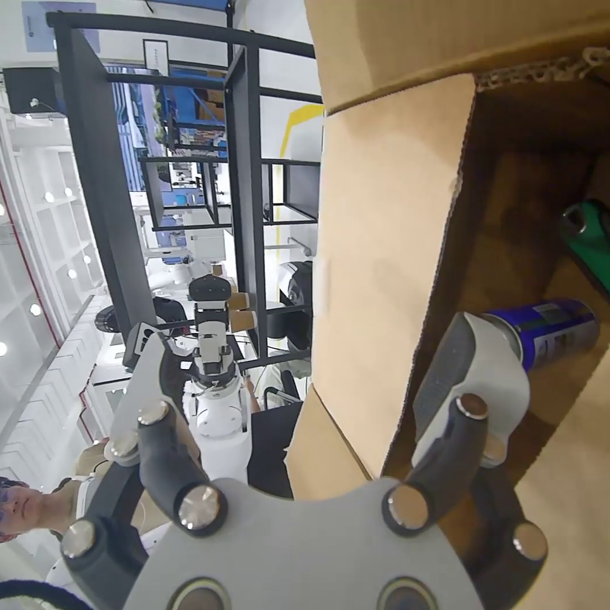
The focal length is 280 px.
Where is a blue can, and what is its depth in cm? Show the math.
Position in the image: (554, 332)
Opposite edges: (534, 304), (556, 359)
Apparent size = √((556 - 534)² + (359 - 304)²) = 59 px
True size ≈ 3.2 cm
Depth = focal length · true size / apparent size = 280 · 3.2 / 59 = 15.2 cm
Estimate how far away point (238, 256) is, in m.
0.927
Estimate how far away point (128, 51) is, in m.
2.147
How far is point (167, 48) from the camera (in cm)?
212.2
